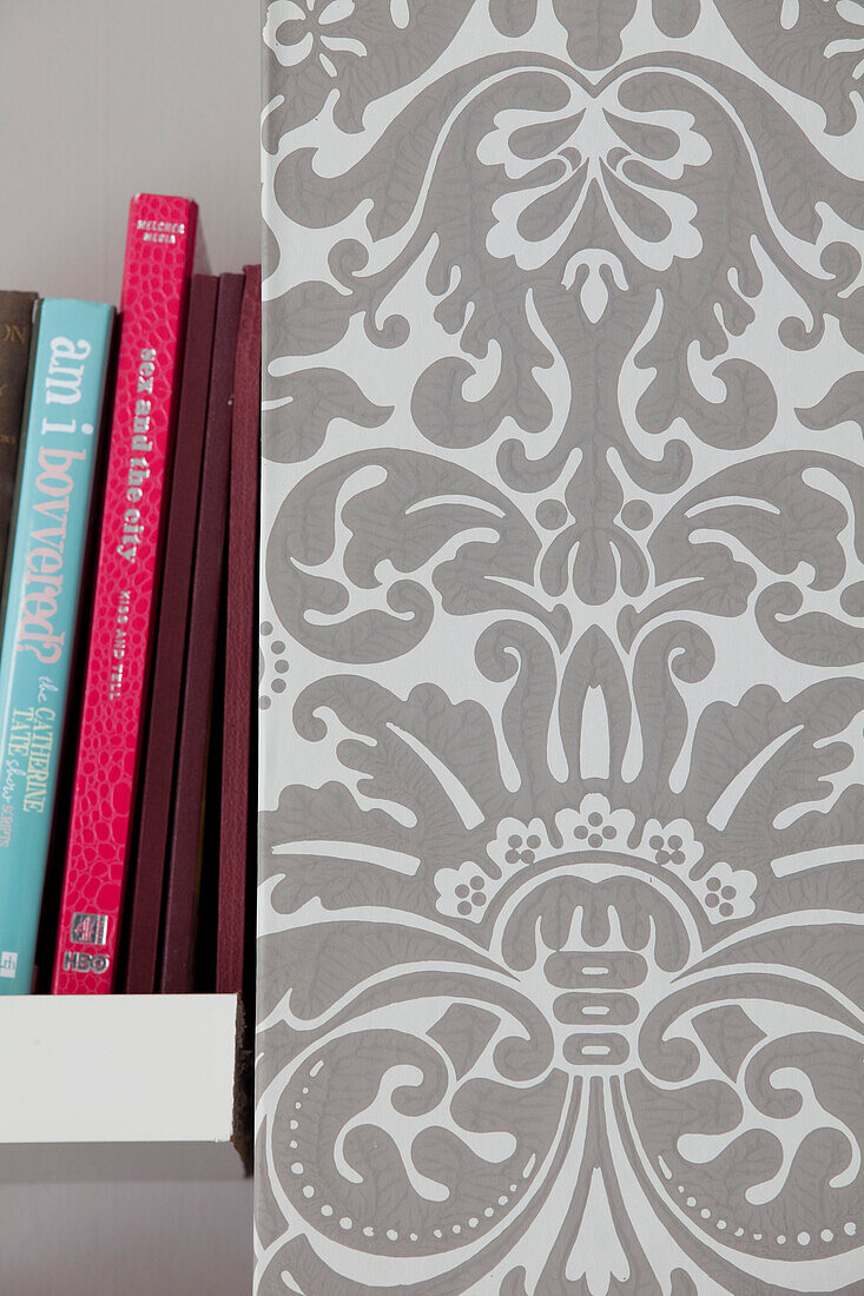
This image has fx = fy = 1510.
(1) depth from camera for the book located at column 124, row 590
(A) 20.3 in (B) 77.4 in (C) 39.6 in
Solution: A
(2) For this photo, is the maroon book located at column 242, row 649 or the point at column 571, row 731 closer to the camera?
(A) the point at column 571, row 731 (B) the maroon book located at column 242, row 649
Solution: A
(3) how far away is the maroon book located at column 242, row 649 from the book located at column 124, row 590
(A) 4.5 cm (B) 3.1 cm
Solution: A
